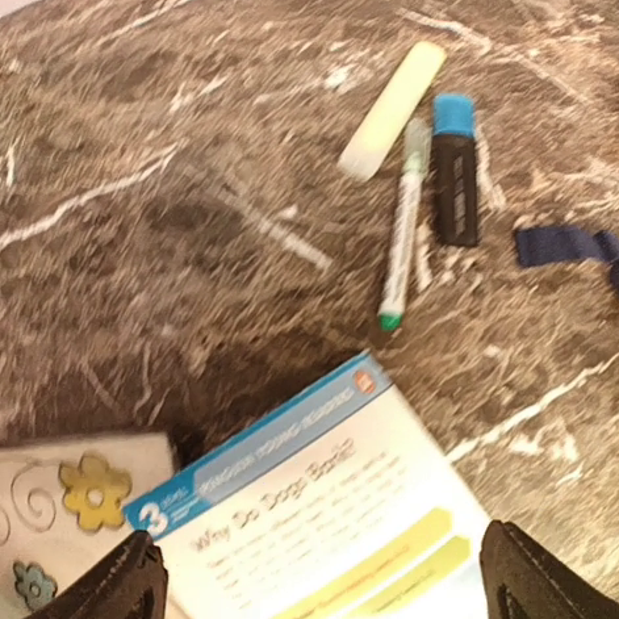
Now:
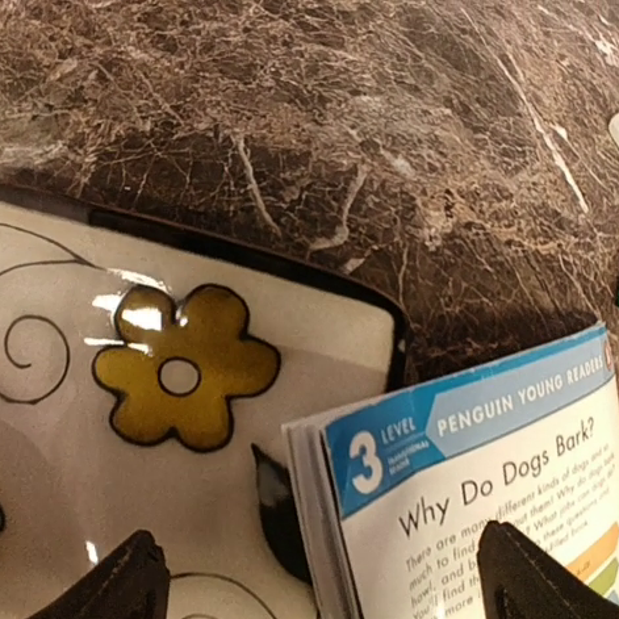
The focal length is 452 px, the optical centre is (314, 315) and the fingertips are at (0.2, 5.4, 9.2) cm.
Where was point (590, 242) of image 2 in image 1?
[340, 289]
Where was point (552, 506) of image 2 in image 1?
[327, 514]
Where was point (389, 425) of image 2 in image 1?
[167, 496]
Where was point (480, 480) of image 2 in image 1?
[246, 511]
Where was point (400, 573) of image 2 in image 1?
[204, 572]
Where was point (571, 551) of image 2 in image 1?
[371, 542]
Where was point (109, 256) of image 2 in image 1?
[45, 457]
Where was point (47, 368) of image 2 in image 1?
[48, 511]
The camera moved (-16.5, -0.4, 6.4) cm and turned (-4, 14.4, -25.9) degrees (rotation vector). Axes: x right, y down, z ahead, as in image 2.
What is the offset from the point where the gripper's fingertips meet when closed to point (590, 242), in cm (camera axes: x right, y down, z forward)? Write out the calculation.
In image 1: (340, 289)
Lens distortion: too large to triangulate
Estimated depth ≈ 17.9 cm
Right of the camera ≈ 12.7 cm
Down from the camera ≈ -3.4 cm
From the fingertips = (right, down, depth) - fingertips = (12.7, -3.4, 17.9) - (0.2, 5.4, 9.2) = (12.5, -8.8, 8.7) cm
Between the fingers? no
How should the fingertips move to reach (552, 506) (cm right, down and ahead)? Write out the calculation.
In image 1: (327, 514)
Lens distortion: too large to triangulate
Estimated depth ≈ 13.5 cm
Right of the camera ≈ 8.4 cm
Down from the camera ≈ 6.8 cm
From the fingertips = (right, down, depth) - fingertips = (8.4, 6.8, 13.5) - (0.2, 5.4, 9.2) = (8.2, 1.4, 4.3) cm
Between the fingers? no
